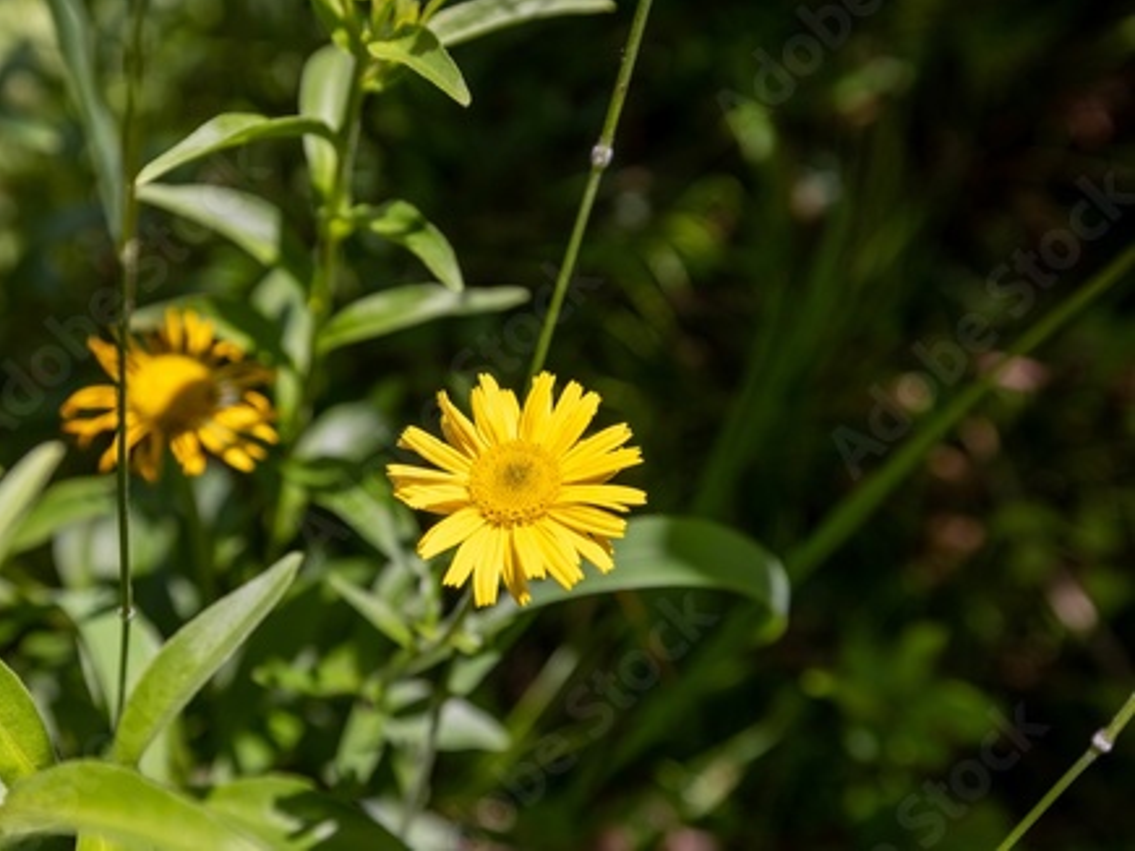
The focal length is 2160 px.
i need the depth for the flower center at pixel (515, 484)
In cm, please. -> About 43.4 cm.
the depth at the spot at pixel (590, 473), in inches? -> About 17.1 in.
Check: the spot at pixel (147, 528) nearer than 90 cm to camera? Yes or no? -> Yes.
